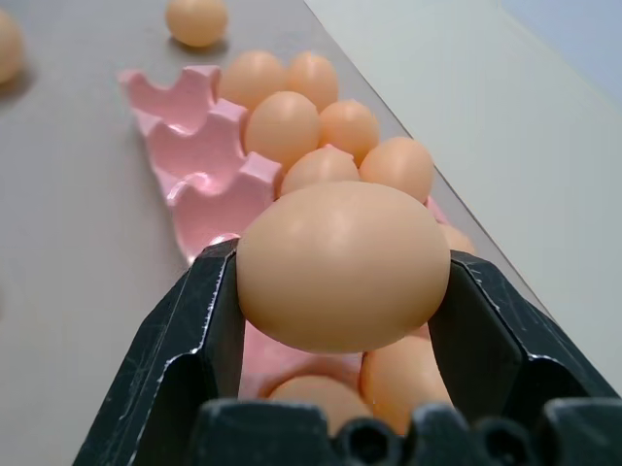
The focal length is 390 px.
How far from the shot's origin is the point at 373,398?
5.51 inches

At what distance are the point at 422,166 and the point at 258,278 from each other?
15.2 centimetres

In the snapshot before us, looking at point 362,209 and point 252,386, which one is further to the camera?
point 252,386

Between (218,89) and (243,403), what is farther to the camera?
(218,89)

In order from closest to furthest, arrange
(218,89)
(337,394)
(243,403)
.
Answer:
(243,403), (337,394), (218,89)

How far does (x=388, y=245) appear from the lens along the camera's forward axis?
7.7 centimetres

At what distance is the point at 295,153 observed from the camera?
0.660ft

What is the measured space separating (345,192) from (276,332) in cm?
3.4

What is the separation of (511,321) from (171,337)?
57 millimetres

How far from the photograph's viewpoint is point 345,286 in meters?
0.07

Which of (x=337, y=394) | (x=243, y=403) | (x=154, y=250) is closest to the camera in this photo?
(x=243, y=403)

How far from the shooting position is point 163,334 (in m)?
0.06

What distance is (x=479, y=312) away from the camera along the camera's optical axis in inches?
2.78

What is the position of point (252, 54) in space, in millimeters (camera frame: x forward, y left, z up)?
(228, 33, 106)

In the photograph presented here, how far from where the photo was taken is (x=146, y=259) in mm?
182

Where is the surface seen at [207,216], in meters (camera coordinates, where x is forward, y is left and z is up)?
(0.178, 0.046, 0.007)

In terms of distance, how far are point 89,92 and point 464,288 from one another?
0.25m

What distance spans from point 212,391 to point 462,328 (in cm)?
4.9

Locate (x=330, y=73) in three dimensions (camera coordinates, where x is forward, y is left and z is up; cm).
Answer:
(25.1, -1.6, 10.5)

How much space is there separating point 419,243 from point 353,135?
149 mm

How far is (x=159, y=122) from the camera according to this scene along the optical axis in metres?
0.19

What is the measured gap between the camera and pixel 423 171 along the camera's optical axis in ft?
0.67
